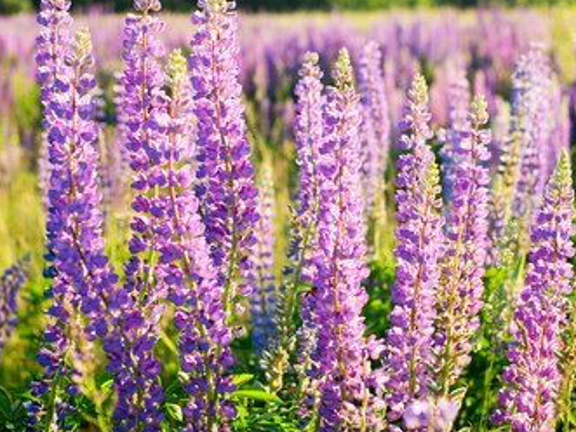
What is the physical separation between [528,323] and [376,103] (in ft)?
5.90

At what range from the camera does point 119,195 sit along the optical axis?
17.0 feet

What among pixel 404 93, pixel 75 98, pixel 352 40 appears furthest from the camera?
pixel 352 40

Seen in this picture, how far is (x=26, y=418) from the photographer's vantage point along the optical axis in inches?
106

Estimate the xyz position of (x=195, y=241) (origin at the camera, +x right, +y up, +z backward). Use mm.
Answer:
(-214, -58, -2041)

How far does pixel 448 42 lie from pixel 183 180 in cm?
934

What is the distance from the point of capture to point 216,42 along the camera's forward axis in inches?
85.2

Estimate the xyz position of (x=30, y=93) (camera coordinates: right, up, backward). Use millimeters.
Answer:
(-3449, 1648, -11689)

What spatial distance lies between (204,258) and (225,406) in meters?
0.38

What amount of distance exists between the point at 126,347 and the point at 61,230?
323 mm

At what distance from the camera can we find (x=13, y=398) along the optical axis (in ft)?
10.3

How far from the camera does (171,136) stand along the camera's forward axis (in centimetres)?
205

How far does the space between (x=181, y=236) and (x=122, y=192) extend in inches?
117

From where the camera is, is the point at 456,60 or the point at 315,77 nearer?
the point at 315,77

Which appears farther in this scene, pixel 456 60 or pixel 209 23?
pixel 456 60

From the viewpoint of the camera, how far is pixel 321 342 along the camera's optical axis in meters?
2.11

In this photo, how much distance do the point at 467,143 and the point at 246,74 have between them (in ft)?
28.7

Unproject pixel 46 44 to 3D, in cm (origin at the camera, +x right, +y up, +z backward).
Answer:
(-61, 43, -220)

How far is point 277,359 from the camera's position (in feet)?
8.73

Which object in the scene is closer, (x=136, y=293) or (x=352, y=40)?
(x=136, y=293)

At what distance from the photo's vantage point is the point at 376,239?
3.73 metres

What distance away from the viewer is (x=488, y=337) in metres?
3.23

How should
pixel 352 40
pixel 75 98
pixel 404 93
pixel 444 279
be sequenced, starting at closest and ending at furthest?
1. pixel 75 98
2. pixel 444 279
3. pixel 404 93
4. pixel 352 40
